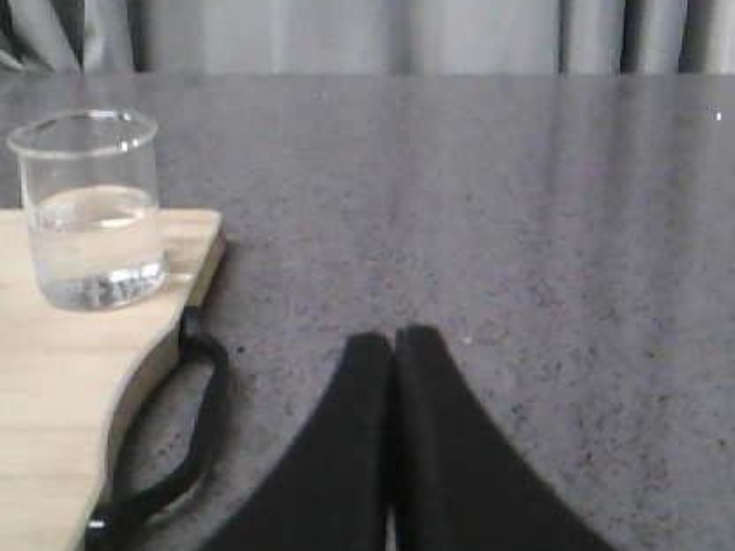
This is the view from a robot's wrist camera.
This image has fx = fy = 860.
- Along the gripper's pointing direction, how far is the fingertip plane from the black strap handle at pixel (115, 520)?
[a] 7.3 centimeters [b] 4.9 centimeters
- a
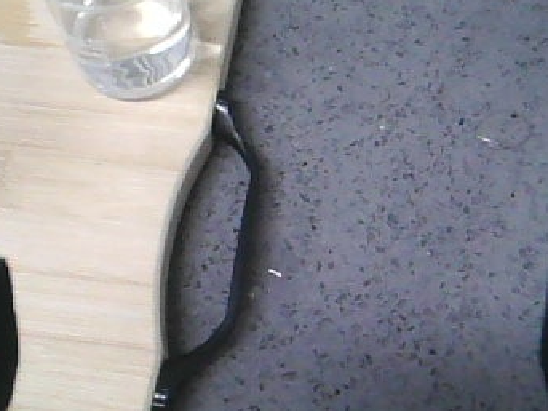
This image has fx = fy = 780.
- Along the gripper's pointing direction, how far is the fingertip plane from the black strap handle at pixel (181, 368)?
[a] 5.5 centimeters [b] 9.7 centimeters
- b
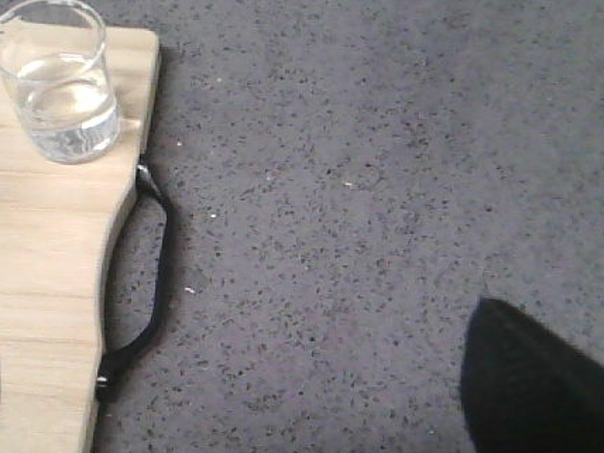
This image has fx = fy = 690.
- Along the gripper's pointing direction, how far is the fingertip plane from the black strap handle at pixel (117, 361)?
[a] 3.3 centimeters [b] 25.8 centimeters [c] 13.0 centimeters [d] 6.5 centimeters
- c
